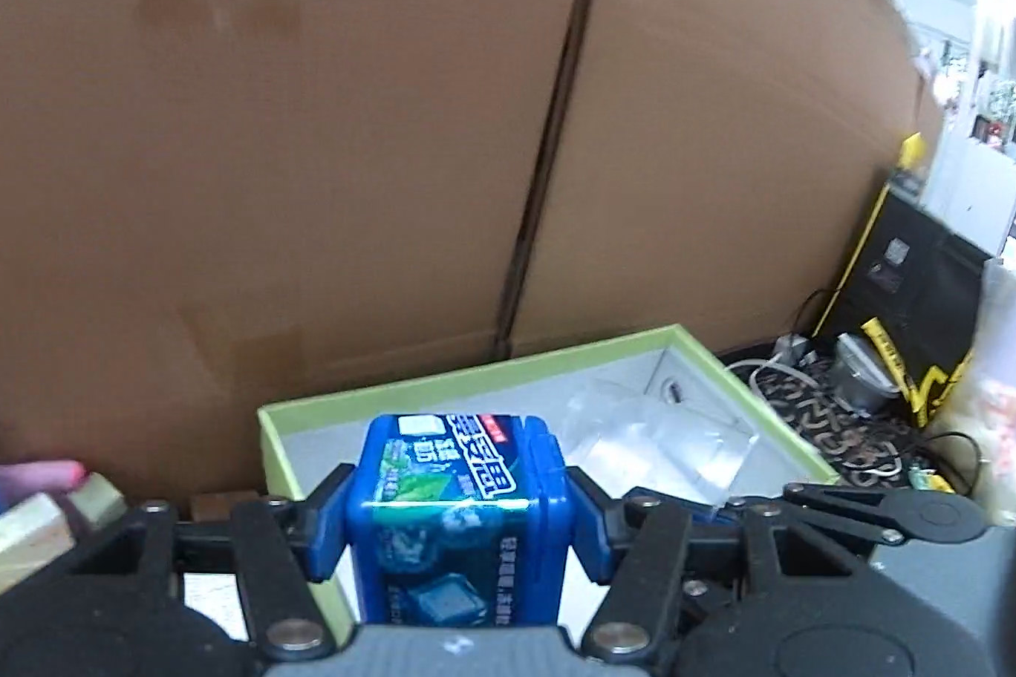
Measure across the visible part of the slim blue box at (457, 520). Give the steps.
Physical size: about 4.8 cm
Edges: (347, 520), (572, 520)
Apparent size = 572 - 347 = 225 px
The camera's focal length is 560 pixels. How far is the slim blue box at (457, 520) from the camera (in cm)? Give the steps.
Distance = focal length * physical size / apparent size = 560 * 4.8 / 225 = 11.9 cm
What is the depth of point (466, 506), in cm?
11.0
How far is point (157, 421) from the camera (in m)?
0.230
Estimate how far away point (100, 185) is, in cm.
16.5
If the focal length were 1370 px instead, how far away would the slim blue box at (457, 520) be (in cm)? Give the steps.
Distance = focal length * physical size / apparent size = 1370 * 4.8 / 225 = 29.2 cm
